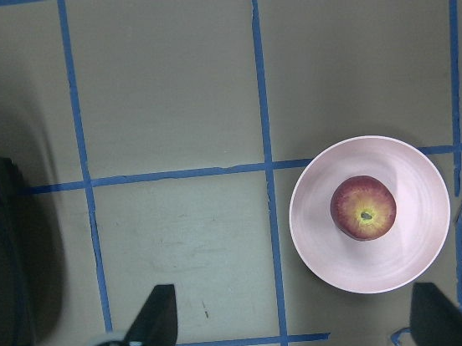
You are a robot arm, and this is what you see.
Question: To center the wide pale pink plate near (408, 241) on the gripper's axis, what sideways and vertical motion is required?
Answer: 0.167 m right; 0.088 m down

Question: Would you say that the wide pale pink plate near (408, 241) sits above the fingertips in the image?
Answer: yes

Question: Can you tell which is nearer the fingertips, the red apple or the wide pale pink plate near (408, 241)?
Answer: the red apple

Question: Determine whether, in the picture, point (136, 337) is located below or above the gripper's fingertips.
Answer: below

